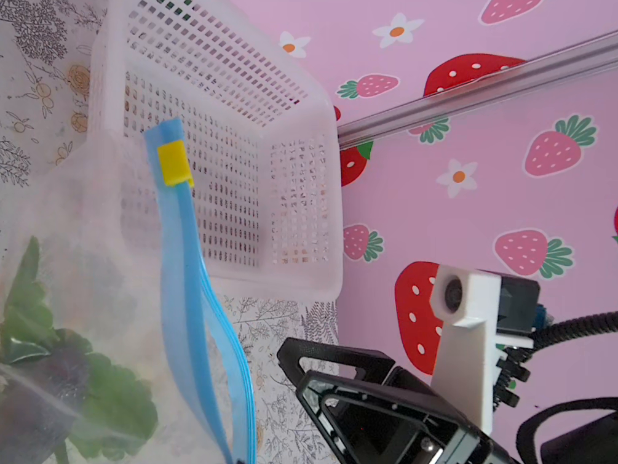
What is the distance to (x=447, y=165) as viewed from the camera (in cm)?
77.7

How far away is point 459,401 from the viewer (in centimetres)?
25.8

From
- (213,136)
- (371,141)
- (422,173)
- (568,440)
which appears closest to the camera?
(568,440)

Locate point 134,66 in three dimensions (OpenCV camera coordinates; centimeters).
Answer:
(-18.8, -16.5, 42.1)

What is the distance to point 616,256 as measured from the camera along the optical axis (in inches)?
25.41

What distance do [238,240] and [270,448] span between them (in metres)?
0.265

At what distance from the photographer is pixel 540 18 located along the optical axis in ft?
2.063

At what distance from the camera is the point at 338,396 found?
0.723ft

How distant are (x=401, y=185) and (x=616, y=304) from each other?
34.4 cm

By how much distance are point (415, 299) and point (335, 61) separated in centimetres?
39.7

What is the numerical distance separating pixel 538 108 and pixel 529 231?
181 millimetres

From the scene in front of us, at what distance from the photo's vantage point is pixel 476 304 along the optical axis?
9.95 inches

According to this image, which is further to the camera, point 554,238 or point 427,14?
point 554,238

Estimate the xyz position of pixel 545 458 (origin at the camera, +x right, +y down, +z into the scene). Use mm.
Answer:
(135, 125, 266)

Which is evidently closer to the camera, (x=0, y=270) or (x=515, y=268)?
(x=0, y=270)

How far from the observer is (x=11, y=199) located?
29.7 centimetres

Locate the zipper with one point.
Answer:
(179, 261)

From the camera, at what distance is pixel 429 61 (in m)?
0.690
